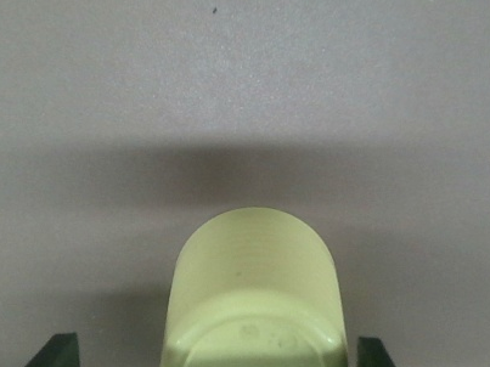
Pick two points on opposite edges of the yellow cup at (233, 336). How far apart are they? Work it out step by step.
True size ≈ 5.3 cm
Edges: (165, 336), (344, 336)
Size in pixels = 344 - 165 = 179 px
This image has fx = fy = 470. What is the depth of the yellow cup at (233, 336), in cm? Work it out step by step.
Distance = focal length * true size / size in pixels = 470 * 5.3 / 179 = 13.9 cm
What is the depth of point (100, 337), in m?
0.222
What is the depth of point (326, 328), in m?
0.136
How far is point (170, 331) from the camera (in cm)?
14.2
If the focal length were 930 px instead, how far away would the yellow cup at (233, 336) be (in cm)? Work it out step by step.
Distance = focal length * true size / size in pixels = 930 * 5.3 / 179 = 27.5 cm
